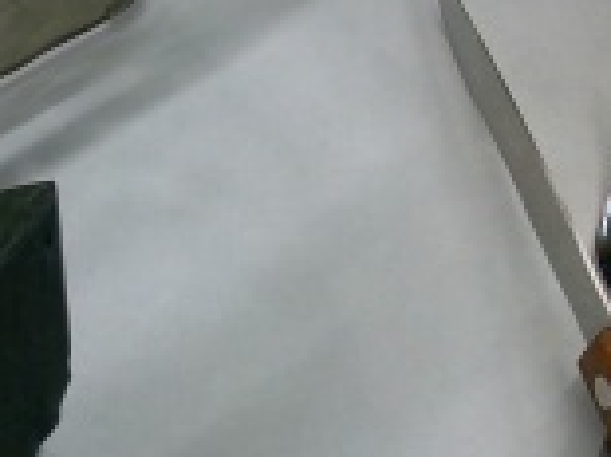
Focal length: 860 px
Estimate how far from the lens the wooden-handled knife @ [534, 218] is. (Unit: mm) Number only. 189
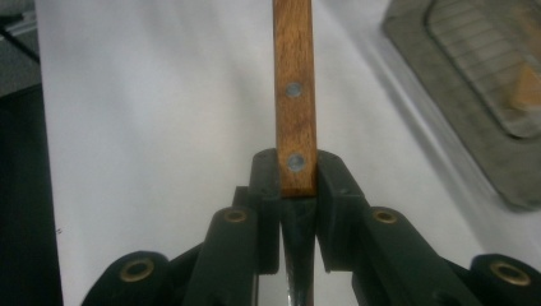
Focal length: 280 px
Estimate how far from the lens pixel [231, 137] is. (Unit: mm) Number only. 174
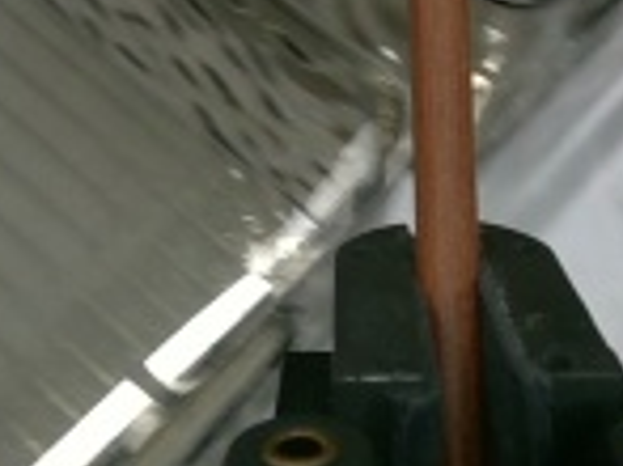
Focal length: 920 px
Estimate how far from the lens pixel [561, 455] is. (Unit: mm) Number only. 76
